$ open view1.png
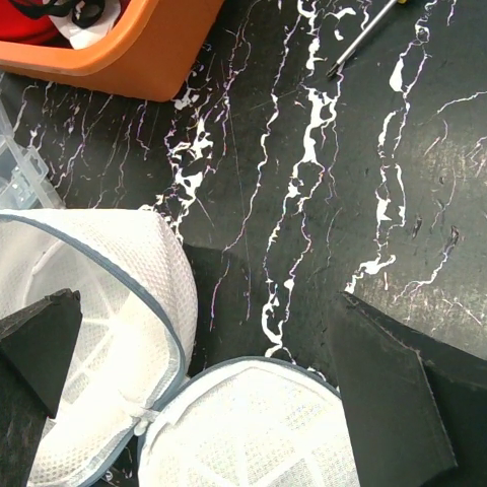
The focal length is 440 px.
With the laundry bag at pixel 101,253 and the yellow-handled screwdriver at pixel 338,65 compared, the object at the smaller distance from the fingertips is the laundry bag.
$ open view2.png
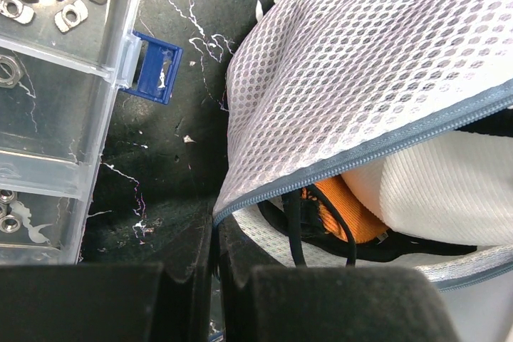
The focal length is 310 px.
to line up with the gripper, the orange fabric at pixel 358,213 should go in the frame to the left.
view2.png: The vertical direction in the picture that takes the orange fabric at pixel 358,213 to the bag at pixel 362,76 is up.
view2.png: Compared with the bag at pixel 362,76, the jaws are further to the left in the image.
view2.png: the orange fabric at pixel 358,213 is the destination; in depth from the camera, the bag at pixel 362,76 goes farther
